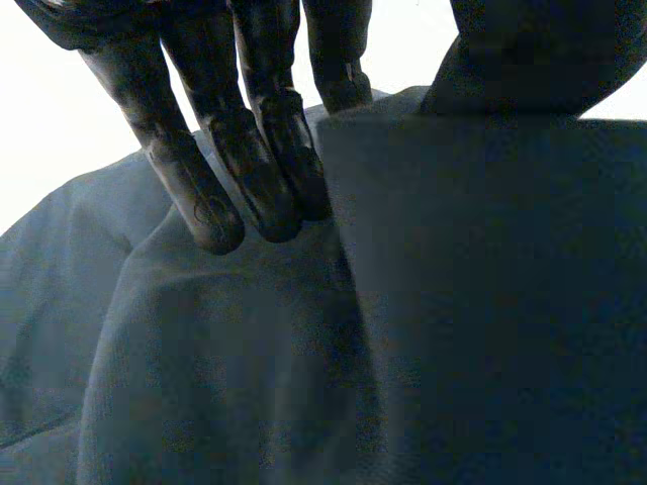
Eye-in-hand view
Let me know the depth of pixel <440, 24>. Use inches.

Its depth is about 25.8 inches.

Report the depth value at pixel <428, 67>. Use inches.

That's 24.5 inches.

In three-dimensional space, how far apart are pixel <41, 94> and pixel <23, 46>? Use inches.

About 2.4 inches apart.

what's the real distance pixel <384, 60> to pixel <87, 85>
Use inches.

About 18.3 inches.

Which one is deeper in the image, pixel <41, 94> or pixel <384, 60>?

Pixel <384, 60> sits farther back.

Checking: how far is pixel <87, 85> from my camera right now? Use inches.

That's 22.9 inches.

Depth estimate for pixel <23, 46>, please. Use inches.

It's 21.5 inches away.

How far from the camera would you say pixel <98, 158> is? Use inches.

It's roughly 24.7 inches from the lens.

